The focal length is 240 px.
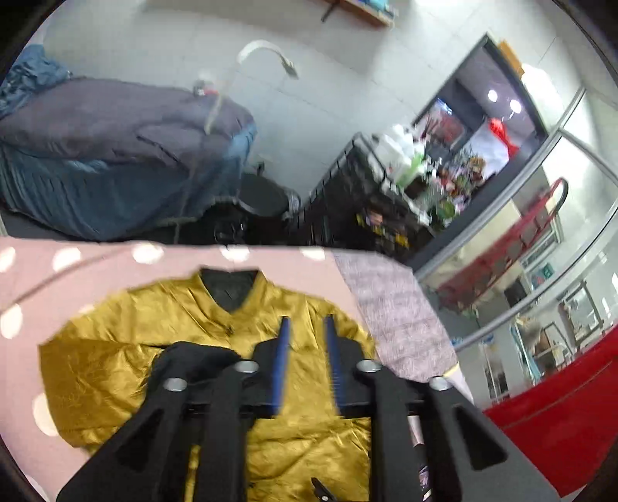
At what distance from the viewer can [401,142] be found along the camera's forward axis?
92.3 cm

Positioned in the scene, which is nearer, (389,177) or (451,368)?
(451,368)

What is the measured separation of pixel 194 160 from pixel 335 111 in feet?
2.763

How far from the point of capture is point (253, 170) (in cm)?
134.4

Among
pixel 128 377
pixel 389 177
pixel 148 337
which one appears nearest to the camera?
pixel 128 377

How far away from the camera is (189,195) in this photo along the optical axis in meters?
0.725

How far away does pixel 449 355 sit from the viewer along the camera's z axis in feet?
1.756

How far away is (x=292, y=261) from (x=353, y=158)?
753 mm

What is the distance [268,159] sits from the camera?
130.0cm

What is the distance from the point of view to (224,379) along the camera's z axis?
0.066 metres

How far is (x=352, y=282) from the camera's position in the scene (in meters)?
0.579

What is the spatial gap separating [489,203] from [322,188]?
1381 millimetres

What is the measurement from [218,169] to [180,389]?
797 mm

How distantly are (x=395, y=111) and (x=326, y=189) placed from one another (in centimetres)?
61.5

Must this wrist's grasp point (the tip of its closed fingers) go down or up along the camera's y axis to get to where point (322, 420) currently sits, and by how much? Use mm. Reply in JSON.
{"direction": "down", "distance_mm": 216}

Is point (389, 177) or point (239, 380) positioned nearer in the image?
point (239, 380)

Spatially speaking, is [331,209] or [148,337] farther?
[331,209]

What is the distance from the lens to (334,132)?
118.1 cm

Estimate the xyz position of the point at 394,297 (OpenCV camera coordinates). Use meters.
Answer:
(0.225, 0.096, 0.578)

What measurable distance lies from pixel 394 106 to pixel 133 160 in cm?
126.3

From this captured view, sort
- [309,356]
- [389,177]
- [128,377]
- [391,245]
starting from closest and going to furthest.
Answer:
[128,377] → [309,356] → [389,177] → [391,245]

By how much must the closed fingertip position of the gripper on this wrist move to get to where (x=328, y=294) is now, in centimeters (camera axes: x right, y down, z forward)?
(4.8, 4.2, 39.6)

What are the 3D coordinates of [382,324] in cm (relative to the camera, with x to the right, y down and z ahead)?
(17.3, 15.1, 51.6)

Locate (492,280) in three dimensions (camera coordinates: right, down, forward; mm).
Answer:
(1947, 223, 1929)

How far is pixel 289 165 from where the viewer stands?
4.389 ft

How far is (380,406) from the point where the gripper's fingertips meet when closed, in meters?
0.077

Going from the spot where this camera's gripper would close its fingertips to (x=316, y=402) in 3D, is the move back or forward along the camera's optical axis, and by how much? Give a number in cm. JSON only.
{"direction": "forward", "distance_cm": 19.9}
